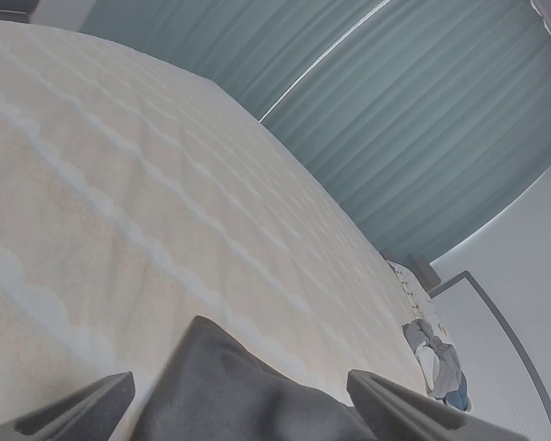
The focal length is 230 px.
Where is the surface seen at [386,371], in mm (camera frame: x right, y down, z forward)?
(189, 233, 312)

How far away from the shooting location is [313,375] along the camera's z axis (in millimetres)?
176

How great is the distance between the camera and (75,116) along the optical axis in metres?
0.16

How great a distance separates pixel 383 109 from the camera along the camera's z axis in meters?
1.41

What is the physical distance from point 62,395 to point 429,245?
2.19m

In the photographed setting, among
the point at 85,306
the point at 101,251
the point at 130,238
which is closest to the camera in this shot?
the point at 85,306

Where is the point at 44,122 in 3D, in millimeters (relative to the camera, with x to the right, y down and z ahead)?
(-177, -90, 127)

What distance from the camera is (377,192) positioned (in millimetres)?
1628

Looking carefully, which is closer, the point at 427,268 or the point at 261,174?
the point at 261,174

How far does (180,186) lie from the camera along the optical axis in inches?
8.51

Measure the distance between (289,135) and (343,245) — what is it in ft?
3.61

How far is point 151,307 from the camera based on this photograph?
0.360 ft

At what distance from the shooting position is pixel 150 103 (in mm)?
307

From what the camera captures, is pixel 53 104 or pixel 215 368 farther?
pixel 53 104

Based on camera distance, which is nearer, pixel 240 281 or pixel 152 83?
pixel 240 281

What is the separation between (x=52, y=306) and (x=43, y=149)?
0.393ft

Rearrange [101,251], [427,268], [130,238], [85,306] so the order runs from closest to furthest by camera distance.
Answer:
[85,306]
[101,251]
[130,238]
[427,268]

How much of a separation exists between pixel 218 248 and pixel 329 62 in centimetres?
156.5

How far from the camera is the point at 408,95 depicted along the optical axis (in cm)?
135.1

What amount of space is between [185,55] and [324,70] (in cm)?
88.6

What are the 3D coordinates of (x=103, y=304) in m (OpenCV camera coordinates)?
(-0.084, 0.038, 0.089)

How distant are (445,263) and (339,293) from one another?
6.078 ft

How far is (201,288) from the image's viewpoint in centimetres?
14.9
